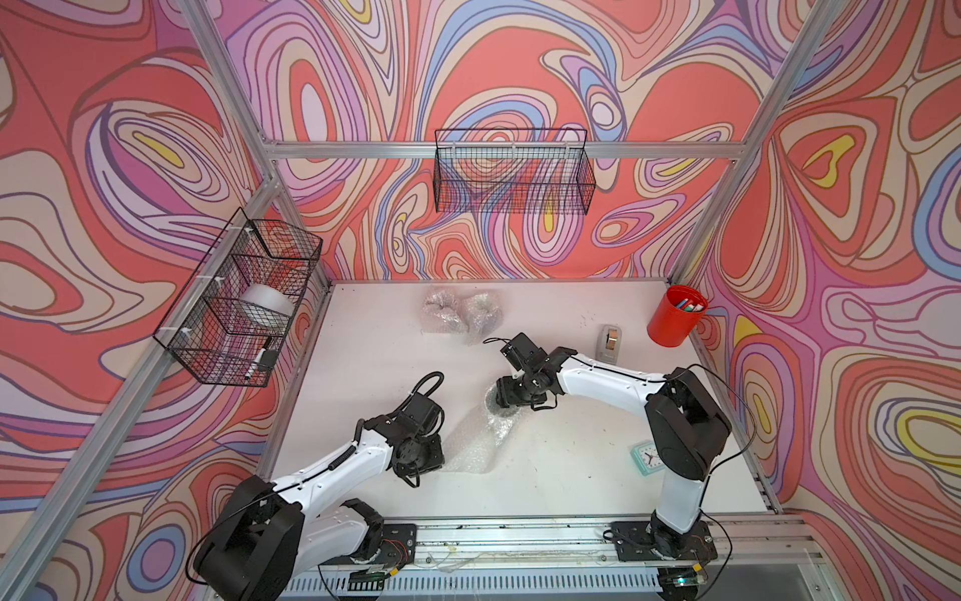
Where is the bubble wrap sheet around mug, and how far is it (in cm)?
(444, 311), 101.3 cm
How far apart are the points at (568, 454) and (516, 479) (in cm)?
14.0
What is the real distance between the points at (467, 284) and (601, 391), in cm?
75.6
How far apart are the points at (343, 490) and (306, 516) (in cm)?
9.2
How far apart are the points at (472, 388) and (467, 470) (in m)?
0.21
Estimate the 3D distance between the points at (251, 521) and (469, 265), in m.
0.91
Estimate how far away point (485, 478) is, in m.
0.83
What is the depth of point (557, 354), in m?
0.69
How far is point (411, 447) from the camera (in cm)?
64.2
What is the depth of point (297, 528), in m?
0.41
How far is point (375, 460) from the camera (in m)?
0.56
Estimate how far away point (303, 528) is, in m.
0.42
